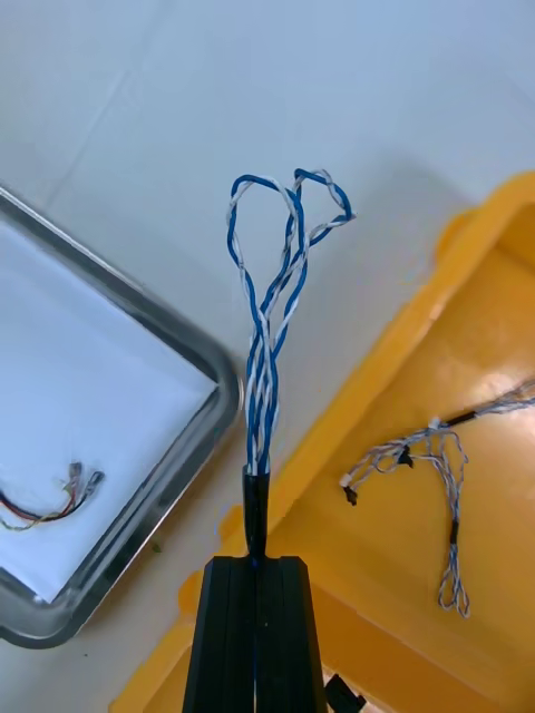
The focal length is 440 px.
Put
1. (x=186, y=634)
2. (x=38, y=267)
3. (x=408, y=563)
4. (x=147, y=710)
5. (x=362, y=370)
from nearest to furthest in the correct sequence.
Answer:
(x=362, y=370), (x=186, y=634), (x=38, y=267), (x=408, y=563), (x=147, y=710)

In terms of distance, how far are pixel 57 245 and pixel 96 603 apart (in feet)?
0.797

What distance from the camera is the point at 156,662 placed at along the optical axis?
0.862 ft

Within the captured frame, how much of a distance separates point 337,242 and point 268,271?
0.160ft

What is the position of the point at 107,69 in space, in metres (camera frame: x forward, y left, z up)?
(0.274, 0.095, 0.180)

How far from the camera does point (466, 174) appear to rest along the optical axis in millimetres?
278

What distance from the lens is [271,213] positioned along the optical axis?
0.285 meters

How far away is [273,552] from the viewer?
1.050 feet

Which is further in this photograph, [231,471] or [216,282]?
[231,471]

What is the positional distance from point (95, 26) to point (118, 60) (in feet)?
0.080

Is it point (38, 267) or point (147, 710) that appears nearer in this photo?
point (38, 267)

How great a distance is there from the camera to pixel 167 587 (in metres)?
0.330

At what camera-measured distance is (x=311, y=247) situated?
0.288m

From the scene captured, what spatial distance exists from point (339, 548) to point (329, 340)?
0.500 feet

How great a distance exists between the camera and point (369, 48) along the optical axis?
269mm

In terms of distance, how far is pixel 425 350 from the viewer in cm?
29.5

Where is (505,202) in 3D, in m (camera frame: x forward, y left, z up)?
(0.216, -0.123, 0.076)

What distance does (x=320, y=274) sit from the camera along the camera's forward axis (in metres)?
0.291

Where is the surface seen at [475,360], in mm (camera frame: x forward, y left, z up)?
(295, -146, -3)

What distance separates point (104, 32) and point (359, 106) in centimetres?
16.5

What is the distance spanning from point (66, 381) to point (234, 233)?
15.3 cm

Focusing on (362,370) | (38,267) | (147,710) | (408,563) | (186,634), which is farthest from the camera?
(147,710)
